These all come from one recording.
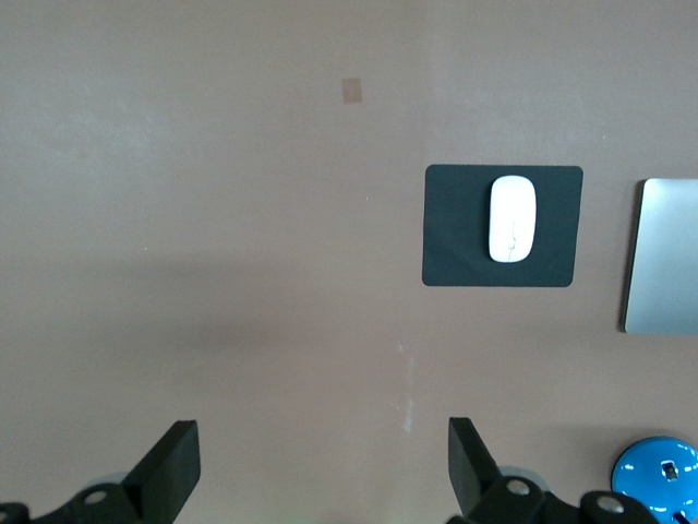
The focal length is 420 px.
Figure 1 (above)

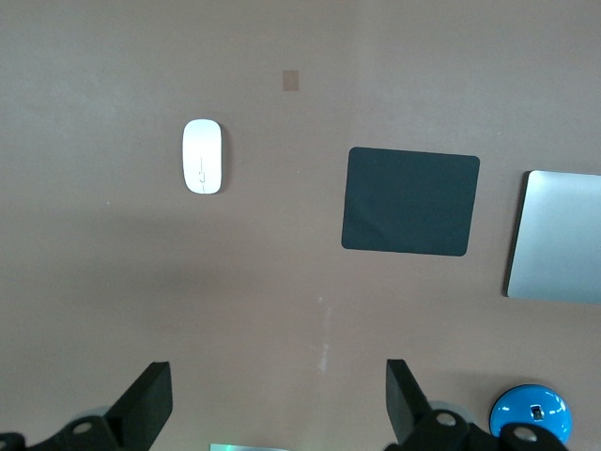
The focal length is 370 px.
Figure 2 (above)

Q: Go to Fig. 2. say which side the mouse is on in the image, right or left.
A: left
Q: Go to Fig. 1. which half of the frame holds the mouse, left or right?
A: right
